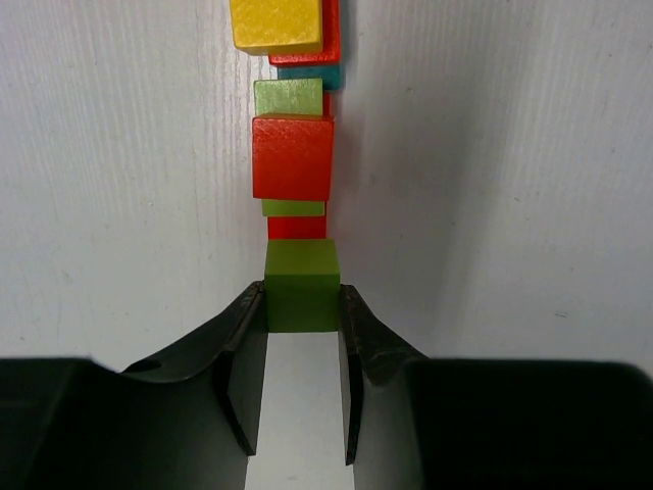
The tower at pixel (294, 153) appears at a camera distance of 122 millimetres.
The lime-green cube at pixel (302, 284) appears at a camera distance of 135 millimetres.
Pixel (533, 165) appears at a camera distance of 179 millimetres.
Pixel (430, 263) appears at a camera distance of 199 millimetres.
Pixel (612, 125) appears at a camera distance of 171 millimetres.
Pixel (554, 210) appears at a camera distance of 186 millimetres.
